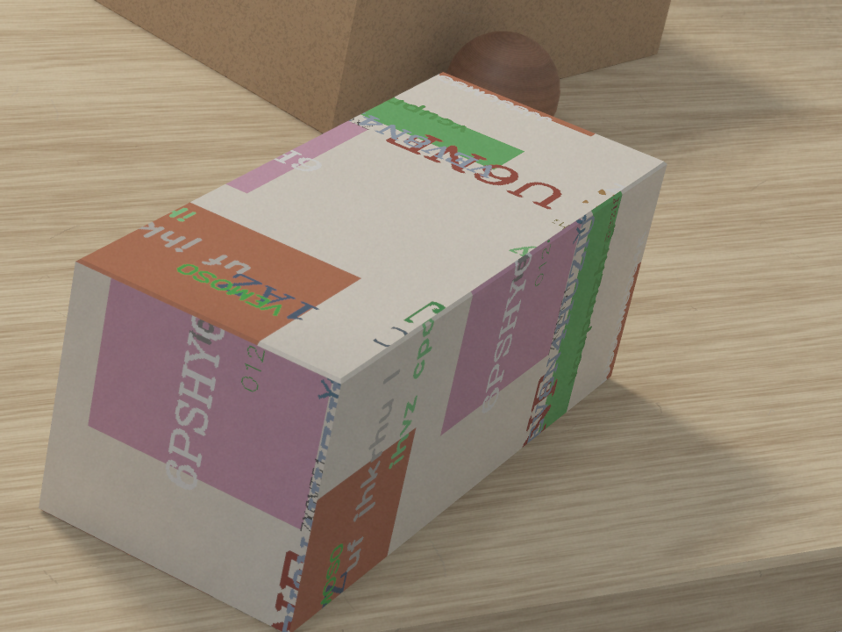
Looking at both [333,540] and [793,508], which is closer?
[333,540]

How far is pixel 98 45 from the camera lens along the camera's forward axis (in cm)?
90.2

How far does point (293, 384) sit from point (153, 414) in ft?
0.14

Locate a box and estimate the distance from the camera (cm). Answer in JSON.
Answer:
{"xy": [343, 342], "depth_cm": 59.7}

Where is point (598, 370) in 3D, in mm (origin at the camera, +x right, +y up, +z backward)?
(51, -16, -746)

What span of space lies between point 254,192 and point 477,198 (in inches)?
2.43

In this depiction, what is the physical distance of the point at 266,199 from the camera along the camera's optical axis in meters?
0.66

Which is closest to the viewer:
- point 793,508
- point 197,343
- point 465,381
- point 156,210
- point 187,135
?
point 197,343

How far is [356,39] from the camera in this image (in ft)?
2.81

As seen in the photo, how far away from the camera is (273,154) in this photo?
0.85 meters

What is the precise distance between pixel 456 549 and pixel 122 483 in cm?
9.2

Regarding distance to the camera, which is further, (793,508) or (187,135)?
(187,135)

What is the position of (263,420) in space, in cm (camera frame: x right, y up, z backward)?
(-3.6, -2.4, -59.5)

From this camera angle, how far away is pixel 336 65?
0.86 m

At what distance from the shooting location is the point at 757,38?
1.04 m

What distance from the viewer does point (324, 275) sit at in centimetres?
62.5

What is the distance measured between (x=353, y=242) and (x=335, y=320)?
43 millimetres

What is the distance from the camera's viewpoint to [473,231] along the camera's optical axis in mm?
662
